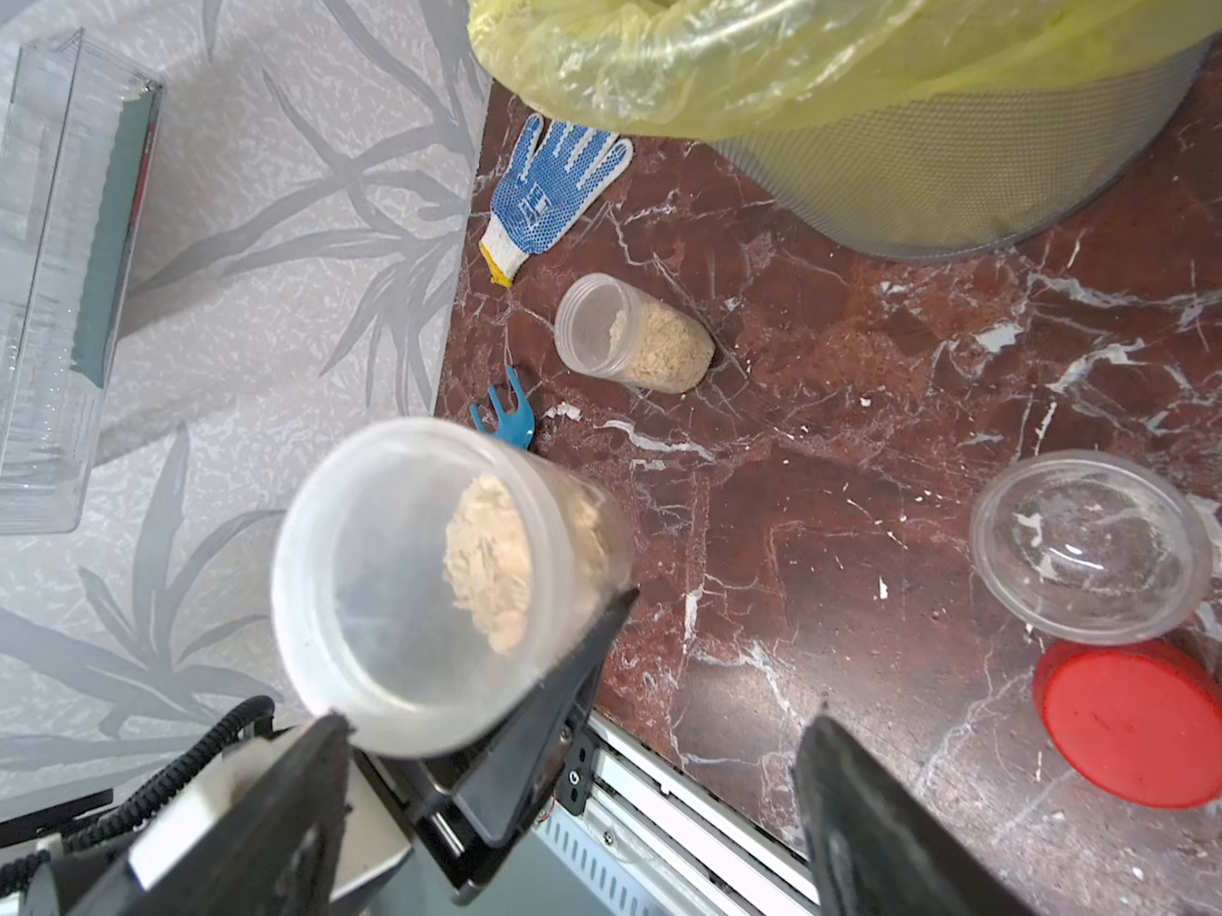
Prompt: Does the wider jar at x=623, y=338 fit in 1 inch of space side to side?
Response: No

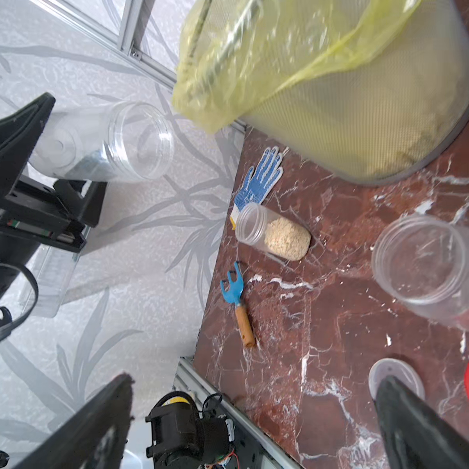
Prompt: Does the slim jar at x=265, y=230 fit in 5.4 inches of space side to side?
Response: Yes

